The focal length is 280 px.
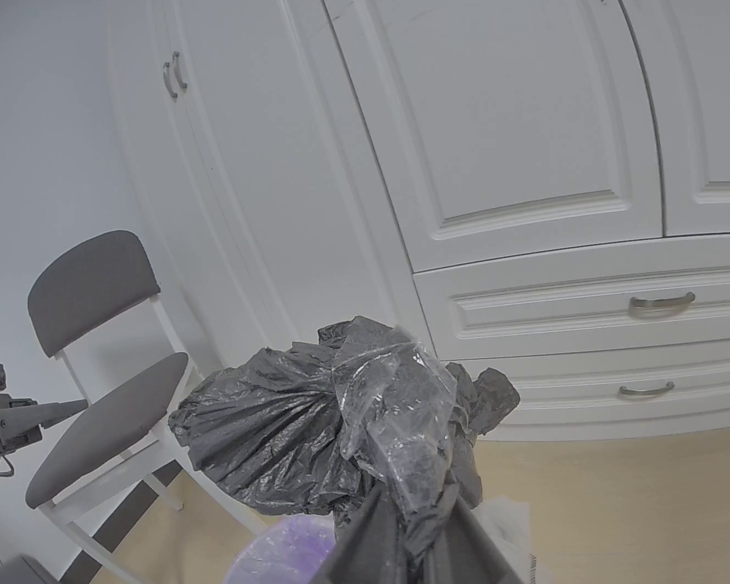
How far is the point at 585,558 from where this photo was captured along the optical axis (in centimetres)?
25.0

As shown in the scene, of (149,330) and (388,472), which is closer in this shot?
(388,472)

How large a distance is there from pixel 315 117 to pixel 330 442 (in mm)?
507

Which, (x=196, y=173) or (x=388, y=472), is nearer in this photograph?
(x=388, y=472)

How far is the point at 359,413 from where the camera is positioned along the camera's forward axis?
0.237 ft

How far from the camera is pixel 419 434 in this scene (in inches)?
2.56

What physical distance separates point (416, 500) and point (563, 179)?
16.67 inches

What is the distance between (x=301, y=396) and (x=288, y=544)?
40.4 centimetres

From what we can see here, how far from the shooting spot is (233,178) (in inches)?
23.00

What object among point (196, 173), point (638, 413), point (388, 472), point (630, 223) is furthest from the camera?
point (196, 173)

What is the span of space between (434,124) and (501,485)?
0.672m

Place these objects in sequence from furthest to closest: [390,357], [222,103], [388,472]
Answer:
[222,103] → [390,357] → [388,472]

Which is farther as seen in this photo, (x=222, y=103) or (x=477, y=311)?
(x=222, y=103)

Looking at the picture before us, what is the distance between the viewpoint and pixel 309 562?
0.998 feet

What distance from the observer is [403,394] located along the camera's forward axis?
7.5 cm

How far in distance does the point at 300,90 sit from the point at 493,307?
49.2 centimetres

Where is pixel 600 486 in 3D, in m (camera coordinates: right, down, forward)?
(0.448, 0.366, 0.351)

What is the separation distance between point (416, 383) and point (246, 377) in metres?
0.063

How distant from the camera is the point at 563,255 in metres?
0.350

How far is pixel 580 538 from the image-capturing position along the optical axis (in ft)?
0.937

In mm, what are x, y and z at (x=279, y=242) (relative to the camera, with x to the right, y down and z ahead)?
(-178, -105, 597)

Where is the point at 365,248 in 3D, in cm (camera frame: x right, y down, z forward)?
(0.1, -7.8, 51.0)

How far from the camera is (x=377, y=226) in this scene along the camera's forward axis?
1.585 feet
